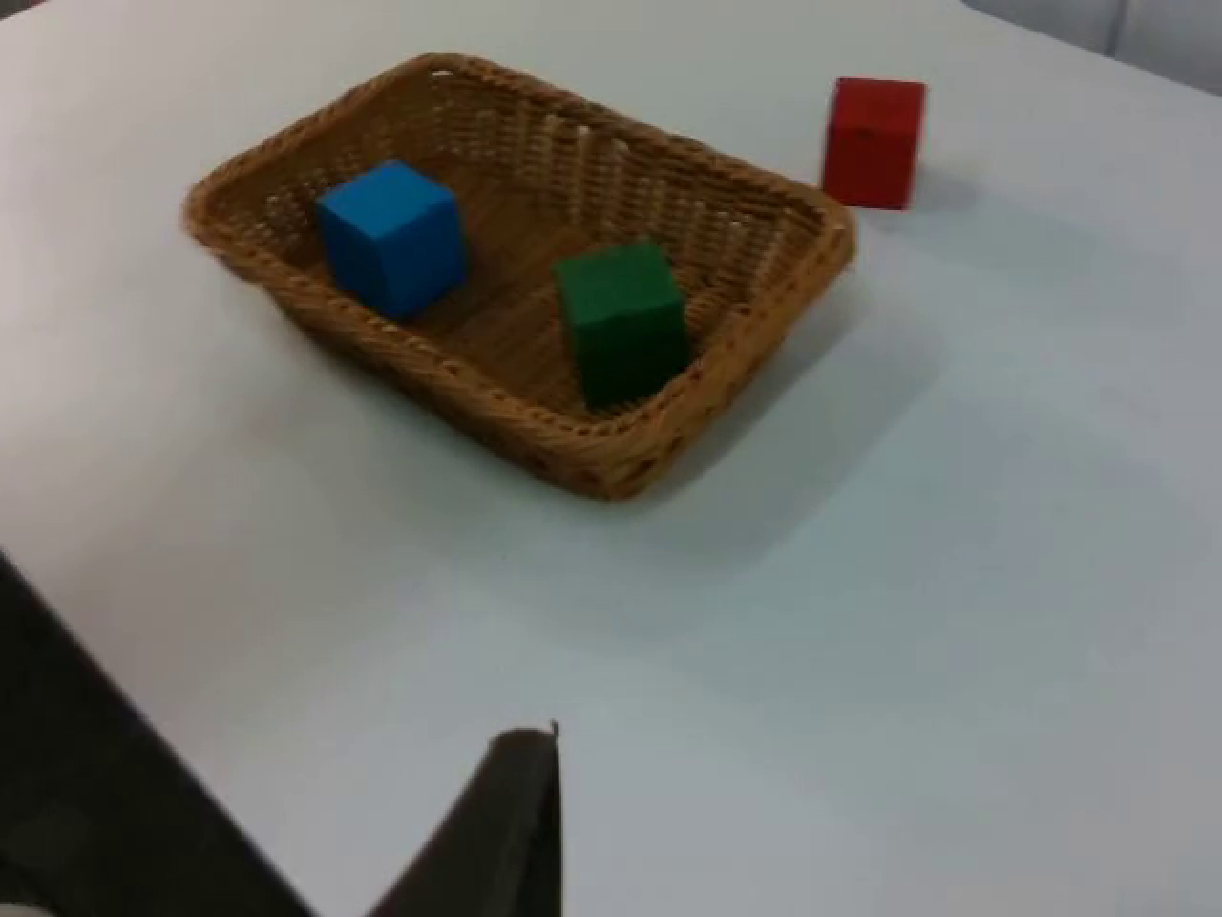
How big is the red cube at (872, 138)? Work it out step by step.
Real size ≈ 6.4 cm
Endpoints: (864, 205), (880, 82)
Size in pixels = √((880 − 864)² + (205 − 82)²) = 124 px
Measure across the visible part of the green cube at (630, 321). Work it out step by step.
Real size ≈ 5.1 cm
Endpoints: (569, 336), (682, 309)
Size in pixels = √((682 − 569)² + (336 − 309)²) = 116 px
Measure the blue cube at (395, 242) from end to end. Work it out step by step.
Real size ≈ 7.0 cm
Endpoints: (363, 174), (425, 305)
Size in pixels = √((425 − 363)² + (305 − 174)²) = 145 px
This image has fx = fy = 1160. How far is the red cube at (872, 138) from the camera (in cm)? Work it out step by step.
Distance from the camera = focal length × real size / size in pixels = 1160 × 6.4 / 124 = 59.9 cm
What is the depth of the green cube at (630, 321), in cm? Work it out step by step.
Distance from the camera = focal length × real size / size in pixels = 1160 × 5.1 / 116 = 51.0 cm
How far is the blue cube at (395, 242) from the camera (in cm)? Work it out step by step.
Distance from the camera = focal length × real size / size in pixels = 1160 × 7.0 / 145 = 56.0 cm
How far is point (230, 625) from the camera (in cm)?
47.9
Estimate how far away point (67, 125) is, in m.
0.740
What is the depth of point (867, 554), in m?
0.487
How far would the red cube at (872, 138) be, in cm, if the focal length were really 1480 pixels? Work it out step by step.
Distance from the camera = focal length × real size / size in pixels = 1480 × 6.4 / 124 = 76.4 cm
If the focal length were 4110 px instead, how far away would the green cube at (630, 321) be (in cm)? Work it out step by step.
Distance from the camera = focal length × real size / size in pixels = 4110 × 5.1 / 116 = 180.7 cm
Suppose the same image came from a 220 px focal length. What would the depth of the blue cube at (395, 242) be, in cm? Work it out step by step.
Distance from the camera = focal length × real size / size in pixels = 220 × 7.0 / 145 = 10.6 cm
